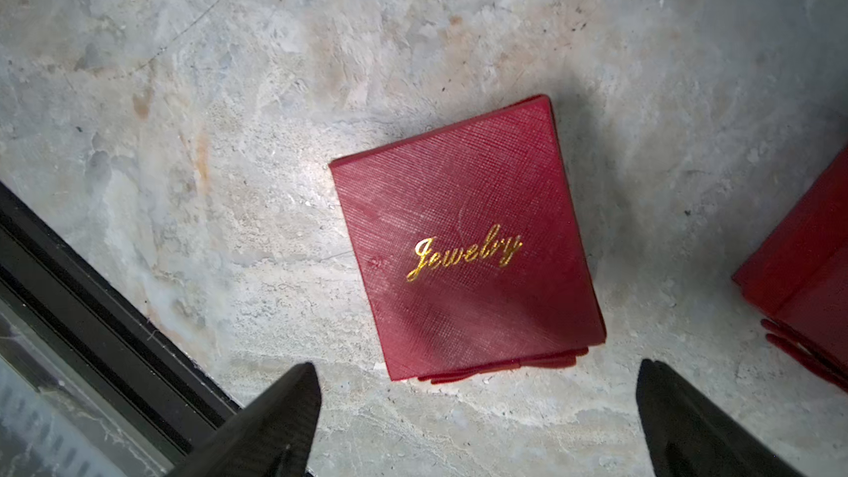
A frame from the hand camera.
estimated width of the red textured jewelry box at (454, 199): 8cm
the red textured jewelry box at (454, 199) depth from viewpoint: 12cm
